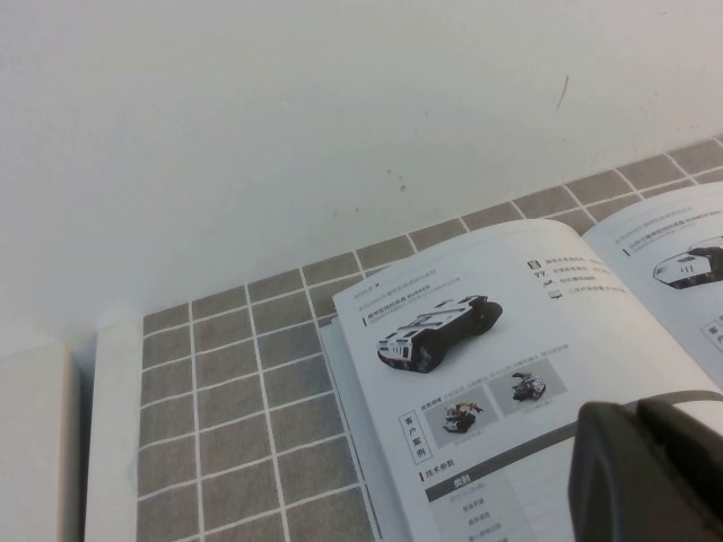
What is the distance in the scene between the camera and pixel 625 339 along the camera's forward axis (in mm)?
407

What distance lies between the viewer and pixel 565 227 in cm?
50.9

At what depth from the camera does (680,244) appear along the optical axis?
48.2 centimetres

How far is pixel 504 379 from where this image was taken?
16.18 inches

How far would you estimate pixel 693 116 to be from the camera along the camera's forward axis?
602 mm

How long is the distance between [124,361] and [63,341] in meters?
0.07

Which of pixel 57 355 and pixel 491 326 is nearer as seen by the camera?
pixel 491 326

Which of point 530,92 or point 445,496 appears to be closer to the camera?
point 445,496

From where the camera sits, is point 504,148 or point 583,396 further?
point 504,148

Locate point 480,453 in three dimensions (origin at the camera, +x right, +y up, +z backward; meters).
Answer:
(0.069, -0.098, -0.386)

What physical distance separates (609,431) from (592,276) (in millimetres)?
379

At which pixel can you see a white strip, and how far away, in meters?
[112,429], 0.485 meters

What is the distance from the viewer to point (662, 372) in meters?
0.39

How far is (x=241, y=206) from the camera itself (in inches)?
20.93

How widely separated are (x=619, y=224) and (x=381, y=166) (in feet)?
0.62

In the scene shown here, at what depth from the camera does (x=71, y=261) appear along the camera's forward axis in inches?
20.59

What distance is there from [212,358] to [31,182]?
0.18 meters

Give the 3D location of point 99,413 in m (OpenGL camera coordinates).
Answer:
(-0.187, -0.098, -0.500)
